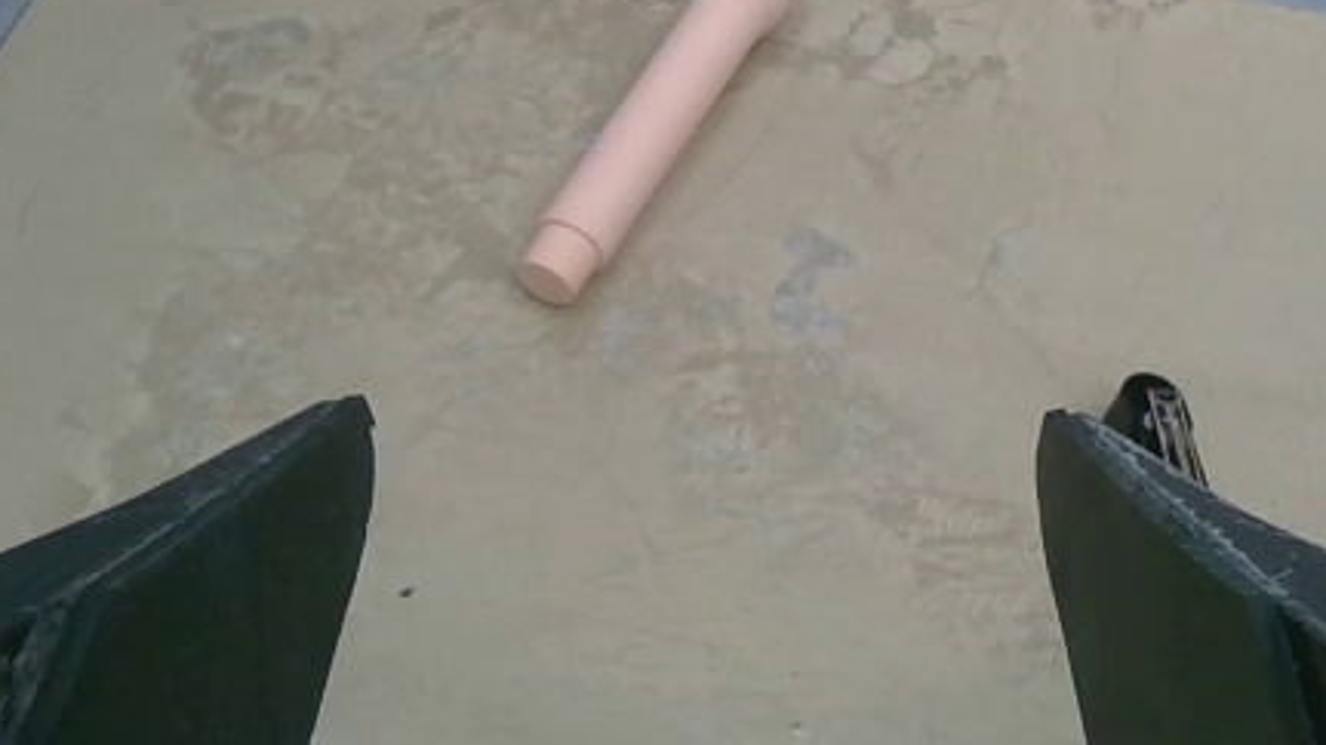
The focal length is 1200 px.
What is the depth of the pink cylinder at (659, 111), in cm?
51.4
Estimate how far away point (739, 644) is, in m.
0.402
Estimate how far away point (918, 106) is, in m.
0.589
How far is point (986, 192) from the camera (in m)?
0.561
